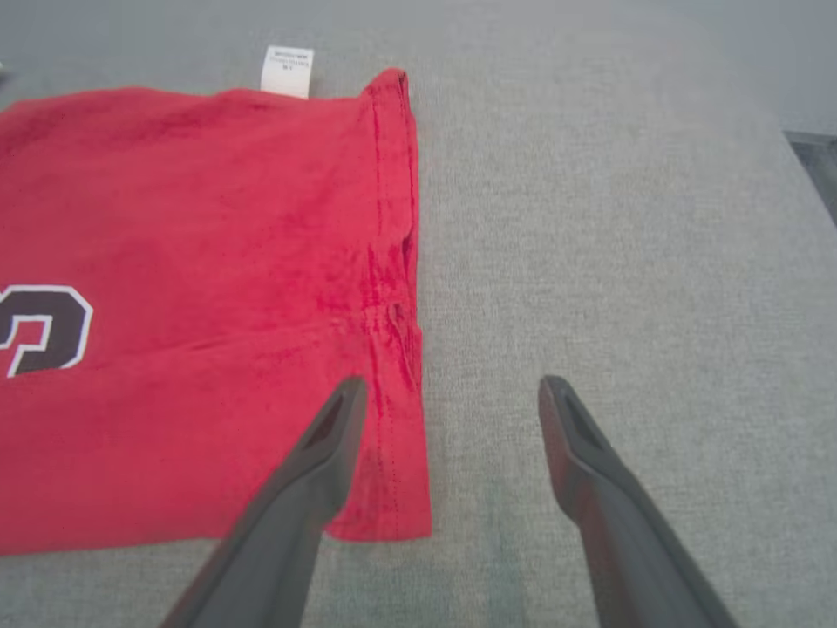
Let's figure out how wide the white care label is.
2.6 centimetres

